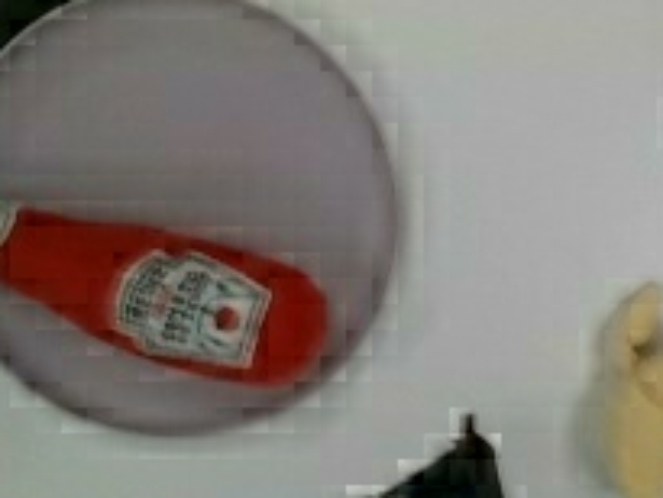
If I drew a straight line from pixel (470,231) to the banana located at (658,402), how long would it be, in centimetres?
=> roughly 14.8 centimetres
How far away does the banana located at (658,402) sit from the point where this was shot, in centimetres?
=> roughly 56.0 centimetres
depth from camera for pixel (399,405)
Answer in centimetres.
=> roughly 57.8 centimetres
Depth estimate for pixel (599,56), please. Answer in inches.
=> roughly 22.8 inches
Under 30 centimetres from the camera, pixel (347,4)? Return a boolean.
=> false
